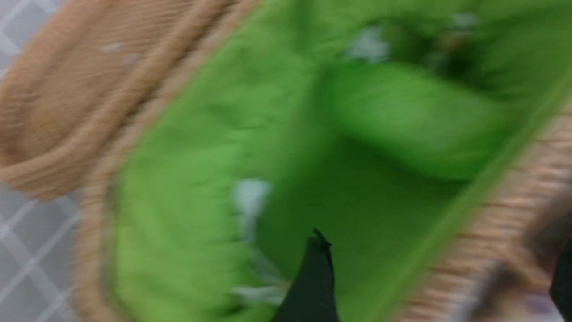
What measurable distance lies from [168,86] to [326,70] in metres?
0.11

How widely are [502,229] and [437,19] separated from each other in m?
0.15

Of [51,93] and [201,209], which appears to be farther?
[51,93]

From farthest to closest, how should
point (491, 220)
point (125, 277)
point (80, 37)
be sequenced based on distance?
1. point (80, 37)
2. point (125, 277)
3. point (491, 220)

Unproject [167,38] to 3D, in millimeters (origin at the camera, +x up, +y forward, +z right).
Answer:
(64, 202, -60)

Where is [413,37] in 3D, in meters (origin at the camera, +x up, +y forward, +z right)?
(0.083, 0.261, 0.081)

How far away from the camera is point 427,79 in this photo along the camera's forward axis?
22.2 centimetres

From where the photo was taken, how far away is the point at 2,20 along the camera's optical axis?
0.37m

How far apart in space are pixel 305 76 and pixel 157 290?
0.15 metres

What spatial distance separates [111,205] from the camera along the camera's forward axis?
0.18m

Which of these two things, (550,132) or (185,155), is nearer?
(550,132)

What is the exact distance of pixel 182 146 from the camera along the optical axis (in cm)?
20.9

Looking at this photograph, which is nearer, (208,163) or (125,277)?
(125,277)

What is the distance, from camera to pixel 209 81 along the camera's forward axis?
0.20 metres

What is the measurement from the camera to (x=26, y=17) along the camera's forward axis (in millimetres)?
365

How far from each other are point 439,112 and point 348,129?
0.06 m

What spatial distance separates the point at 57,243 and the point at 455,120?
11.52 inches

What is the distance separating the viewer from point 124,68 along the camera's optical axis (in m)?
0.27

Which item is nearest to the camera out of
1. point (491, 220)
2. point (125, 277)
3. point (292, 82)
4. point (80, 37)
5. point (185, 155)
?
point (491, 220)

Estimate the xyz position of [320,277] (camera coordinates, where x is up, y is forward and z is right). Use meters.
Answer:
(-0.025, 0.089, 0.007)

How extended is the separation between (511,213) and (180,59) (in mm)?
163

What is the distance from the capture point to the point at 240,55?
8.17 inches

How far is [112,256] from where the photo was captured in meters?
0.17
